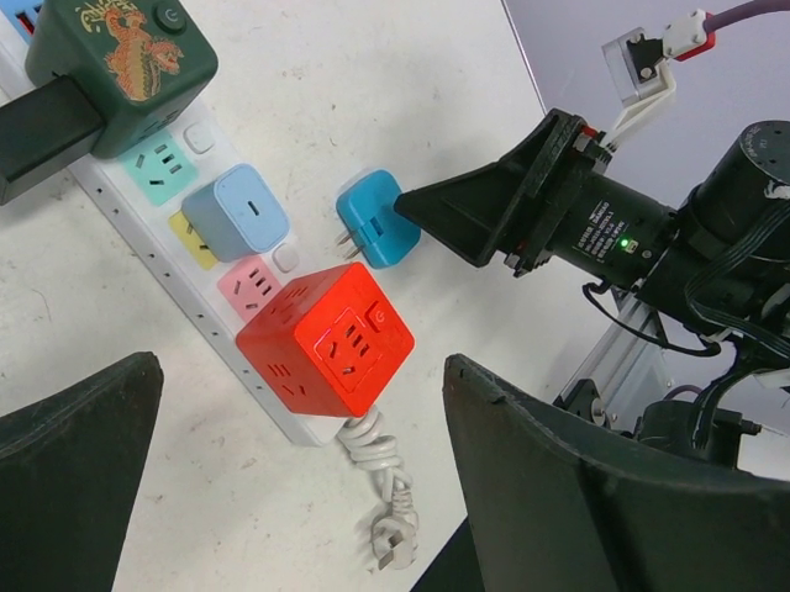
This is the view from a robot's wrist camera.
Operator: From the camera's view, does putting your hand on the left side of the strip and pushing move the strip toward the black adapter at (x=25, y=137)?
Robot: no
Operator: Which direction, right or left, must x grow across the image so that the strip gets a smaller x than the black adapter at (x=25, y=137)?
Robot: left
